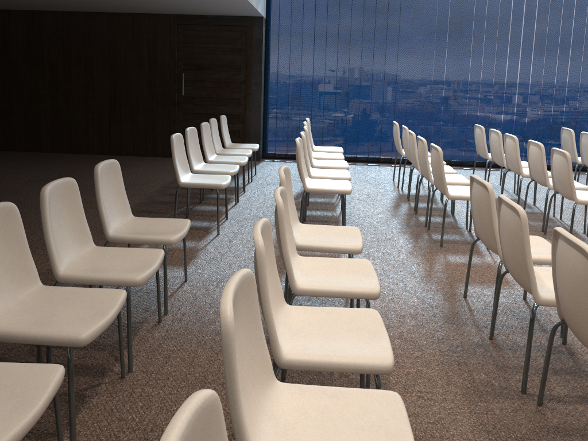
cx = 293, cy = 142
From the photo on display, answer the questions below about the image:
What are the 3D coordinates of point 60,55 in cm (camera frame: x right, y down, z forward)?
(-404, -151, 868)

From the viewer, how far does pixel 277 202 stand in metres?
2.43

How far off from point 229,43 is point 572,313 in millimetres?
7302

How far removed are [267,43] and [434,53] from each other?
2.86 meters

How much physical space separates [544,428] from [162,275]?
2569 mm

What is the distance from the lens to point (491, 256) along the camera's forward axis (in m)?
4.32

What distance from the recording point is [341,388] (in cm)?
165

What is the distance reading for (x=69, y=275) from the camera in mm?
2488

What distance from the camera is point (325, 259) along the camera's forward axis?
9.24 ft

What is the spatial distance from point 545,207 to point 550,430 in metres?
3.29

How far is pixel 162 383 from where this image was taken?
2.41 meters

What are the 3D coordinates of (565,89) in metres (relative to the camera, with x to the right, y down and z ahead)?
(4.61, -0.90, 8.55)

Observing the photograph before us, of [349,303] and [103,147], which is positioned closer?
[349,303]

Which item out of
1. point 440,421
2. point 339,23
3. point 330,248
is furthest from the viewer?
point 339,23

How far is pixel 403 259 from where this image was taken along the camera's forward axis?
13.7 ft

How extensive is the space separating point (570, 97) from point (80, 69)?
839 cm

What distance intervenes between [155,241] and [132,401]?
993mm

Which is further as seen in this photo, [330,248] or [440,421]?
[330,248]

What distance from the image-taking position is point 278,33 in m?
8.69

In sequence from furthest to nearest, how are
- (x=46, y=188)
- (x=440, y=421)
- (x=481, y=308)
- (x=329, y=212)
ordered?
(x=329, y=212), (x=481, y=308), (x=46, y=188), (x=440, y=421)

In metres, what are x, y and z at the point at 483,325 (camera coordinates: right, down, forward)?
(1.16, 1.12, 3.09)

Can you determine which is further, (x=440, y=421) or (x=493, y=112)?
(x=493, y=112)

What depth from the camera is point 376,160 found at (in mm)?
8867
